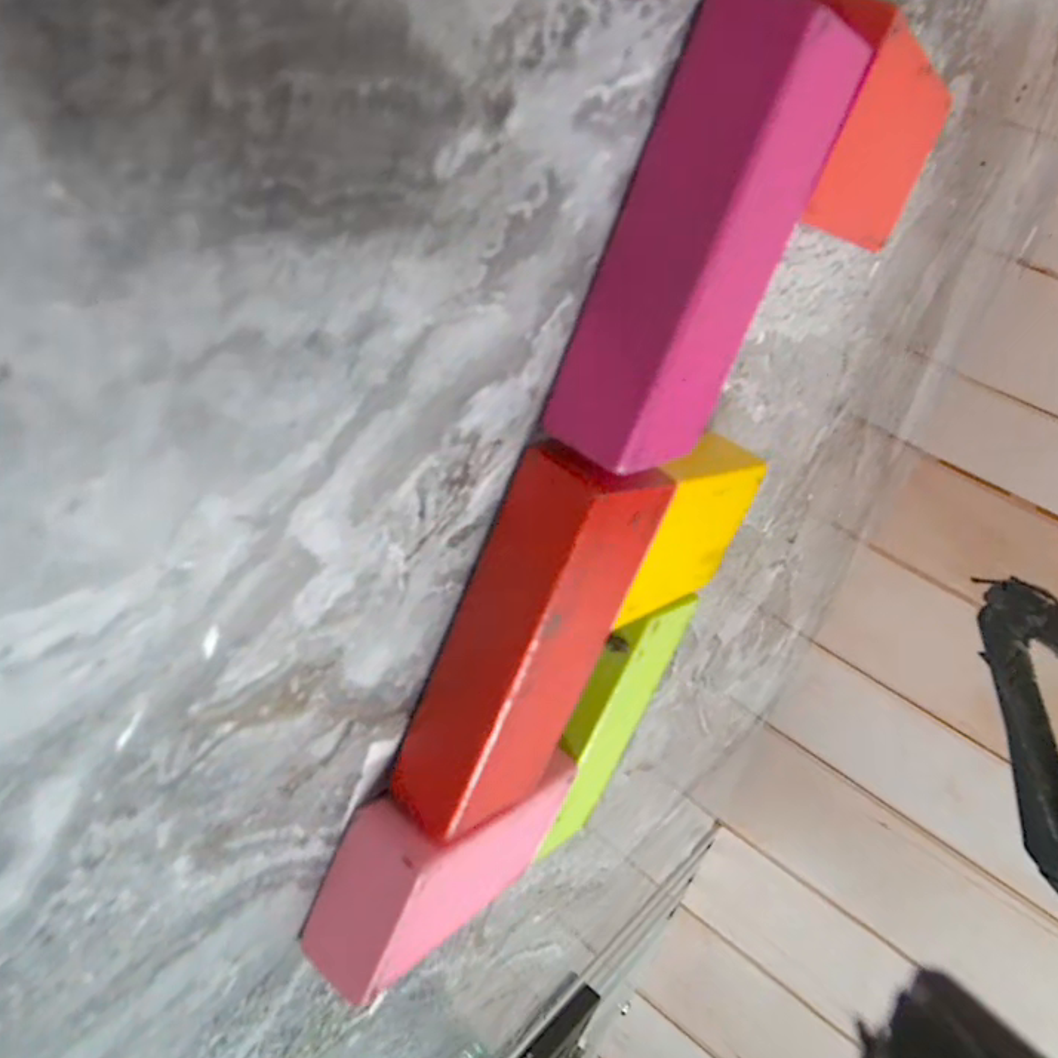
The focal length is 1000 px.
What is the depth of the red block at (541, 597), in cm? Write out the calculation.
Physical size ~ 6.2 cm
Endpoints: (433, 836), (600, 469)
Size in the image = sqrt((600 - 433)**2 + (836 - 469)**2) = 403 px
Distance from the camera = focal length * physical size / size in the image = 1000 * 6.2 / 403 = 15.4 cm
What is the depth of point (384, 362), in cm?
10.9
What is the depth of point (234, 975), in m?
0.157
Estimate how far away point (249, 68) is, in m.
0.076
